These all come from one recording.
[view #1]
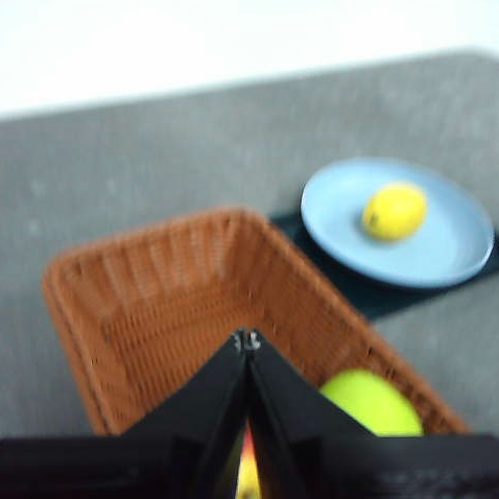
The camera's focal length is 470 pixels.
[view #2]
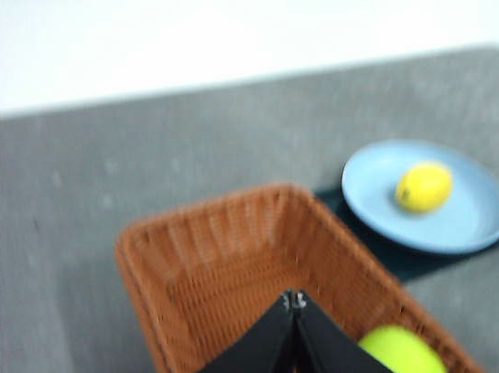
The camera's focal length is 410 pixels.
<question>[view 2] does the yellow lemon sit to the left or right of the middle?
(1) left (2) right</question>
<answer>2</answer>
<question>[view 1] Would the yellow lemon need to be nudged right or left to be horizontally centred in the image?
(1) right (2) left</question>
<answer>2</answer>
